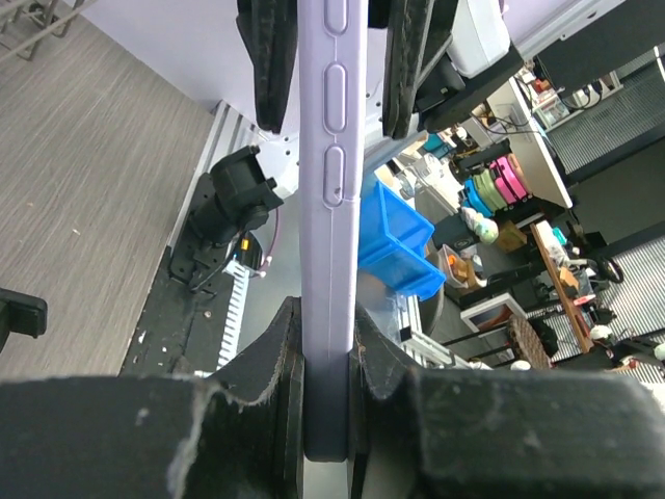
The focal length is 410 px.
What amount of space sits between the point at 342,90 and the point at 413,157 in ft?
2.984

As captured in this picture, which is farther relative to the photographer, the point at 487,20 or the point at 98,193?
the point at 98,193

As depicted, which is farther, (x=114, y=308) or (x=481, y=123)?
(x=481, y=123)

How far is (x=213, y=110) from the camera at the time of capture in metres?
0.756

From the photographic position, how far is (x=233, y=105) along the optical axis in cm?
77.9

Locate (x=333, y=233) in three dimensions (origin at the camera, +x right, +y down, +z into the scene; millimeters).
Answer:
(0, -4, 89)

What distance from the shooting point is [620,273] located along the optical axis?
9.898ft

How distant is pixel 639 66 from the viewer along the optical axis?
164.69 inches

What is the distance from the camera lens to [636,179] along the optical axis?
413.8 centimetres

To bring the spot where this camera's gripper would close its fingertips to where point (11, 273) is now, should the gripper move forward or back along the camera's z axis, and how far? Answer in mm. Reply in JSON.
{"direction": "forward", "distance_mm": 230}

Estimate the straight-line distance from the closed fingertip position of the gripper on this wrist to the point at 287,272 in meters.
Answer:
0.529

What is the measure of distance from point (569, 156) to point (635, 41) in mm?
4148

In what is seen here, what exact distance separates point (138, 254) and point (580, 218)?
191.09 inches

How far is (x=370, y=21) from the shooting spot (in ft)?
0.534

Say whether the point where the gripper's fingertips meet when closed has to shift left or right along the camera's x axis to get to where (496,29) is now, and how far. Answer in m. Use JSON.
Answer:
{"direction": "right", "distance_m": 0.152}

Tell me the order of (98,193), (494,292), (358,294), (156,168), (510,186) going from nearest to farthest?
(98,193) → (156,168) → (358,294) → (494,292) → (510,186)

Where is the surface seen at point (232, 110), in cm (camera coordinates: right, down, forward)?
(-19.3, -26.9, 77.6)

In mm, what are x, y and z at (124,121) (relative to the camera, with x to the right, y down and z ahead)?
(-293, -183, 567)

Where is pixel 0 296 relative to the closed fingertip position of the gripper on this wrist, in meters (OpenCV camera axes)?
(-0.158, 0.004, 0.046)

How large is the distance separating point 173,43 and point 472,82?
19.20 inches

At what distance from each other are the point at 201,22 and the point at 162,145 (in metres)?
0.208

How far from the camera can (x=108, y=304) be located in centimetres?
43.3

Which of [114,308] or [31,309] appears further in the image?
[114,308]

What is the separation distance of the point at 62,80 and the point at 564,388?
655mm

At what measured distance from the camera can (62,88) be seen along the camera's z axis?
0.516 m

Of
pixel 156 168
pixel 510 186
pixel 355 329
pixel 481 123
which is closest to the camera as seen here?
pixel 355 329

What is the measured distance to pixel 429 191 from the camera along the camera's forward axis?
52.18 inches
